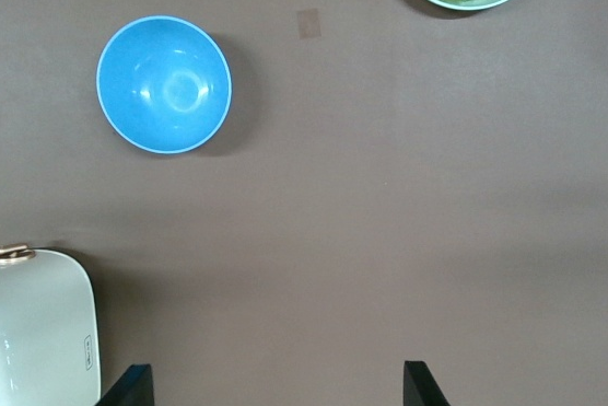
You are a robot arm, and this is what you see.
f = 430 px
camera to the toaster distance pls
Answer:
0.385 meters
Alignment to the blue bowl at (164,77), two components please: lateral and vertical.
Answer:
Left: 0.149 meters, then up: 0.183 meters
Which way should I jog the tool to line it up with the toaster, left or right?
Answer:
Left
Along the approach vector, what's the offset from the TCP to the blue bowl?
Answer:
0.321 meters
